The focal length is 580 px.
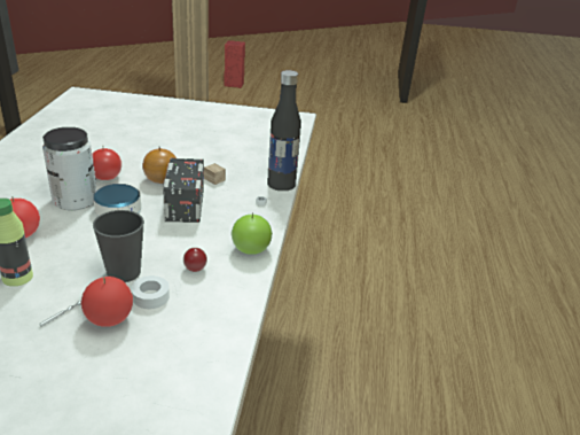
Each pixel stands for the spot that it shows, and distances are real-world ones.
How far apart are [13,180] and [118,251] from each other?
42.8 centimetres

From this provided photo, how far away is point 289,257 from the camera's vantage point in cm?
205.1

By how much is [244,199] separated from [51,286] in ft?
1.342

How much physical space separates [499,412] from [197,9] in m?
2.025

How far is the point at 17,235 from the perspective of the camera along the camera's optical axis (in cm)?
82.7

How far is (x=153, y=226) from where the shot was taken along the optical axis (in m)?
1.028

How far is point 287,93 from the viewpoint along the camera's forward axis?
1.079 meters

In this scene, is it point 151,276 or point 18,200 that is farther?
point 18,200

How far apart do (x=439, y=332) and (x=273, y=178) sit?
89.7 cm

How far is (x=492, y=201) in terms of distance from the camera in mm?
2506

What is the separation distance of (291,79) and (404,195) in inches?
59.67

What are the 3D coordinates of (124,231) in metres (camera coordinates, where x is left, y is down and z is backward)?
(0.262, 0.022, -0.906)

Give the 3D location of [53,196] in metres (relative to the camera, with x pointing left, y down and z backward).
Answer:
(0.434, -0.038, -1.044)

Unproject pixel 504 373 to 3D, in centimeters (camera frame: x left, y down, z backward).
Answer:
(-60.6, 44.1, -165.4)

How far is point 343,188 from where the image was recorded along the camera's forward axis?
2.509 m

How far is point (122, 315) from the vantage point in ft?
2.567

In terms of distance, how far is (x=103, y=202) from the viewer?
1019mm

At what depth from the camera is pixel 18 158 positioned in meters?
1.210

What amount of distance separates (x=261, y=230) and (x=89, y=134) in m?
0.610
